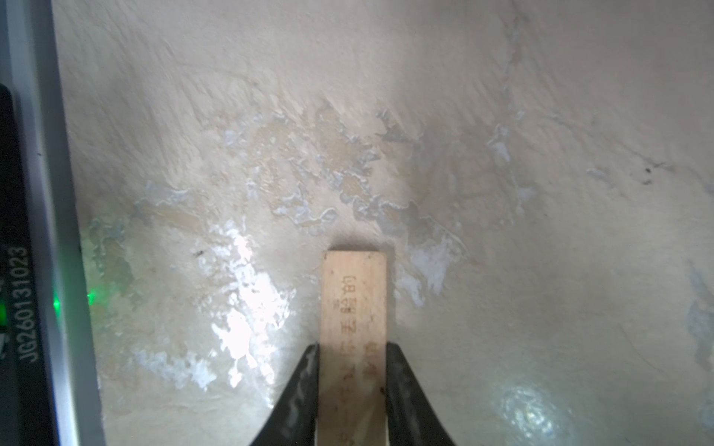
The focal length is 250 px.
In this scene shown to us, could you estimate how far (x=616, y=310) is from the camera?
0.362ft

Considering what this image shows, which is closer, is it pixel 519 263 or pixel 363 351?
pixel 363 351

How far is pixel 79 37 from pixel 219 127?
81 millimetres

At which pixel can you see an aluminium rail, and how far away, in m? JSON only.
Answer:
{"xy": [58, 231], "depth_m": 0.109}

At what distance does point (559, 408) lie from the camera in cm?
10.5

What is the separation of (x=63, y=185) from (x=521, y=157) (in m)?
0.207

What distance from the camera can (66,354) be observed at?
4.03 inches

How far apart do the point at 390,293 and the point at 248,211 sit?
7.1 centimetres

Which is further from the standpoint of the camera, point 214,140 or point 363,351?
point 214,140

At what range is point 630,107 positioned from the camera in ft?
0.402

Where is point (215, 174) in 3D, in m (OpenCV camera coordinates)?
(-0.062, -0.019, 0.113)

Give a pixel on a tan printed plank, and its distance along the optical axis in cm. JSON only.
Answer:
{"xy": [353, 301], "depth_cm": 9.3}

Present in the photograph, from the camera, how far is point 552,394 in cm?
10.6

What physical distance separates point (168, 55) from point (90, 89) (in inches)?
1.51

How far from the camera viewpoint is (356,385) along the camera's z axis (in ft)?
0.284

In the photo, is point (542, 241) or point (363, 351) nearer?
point (363, 351)

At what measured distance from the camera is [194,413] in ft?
0.332

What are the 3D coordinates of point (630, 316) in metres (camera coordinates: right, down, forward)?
(0.122, 0.040, 0.110)

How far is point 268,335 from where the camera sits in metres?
0.106
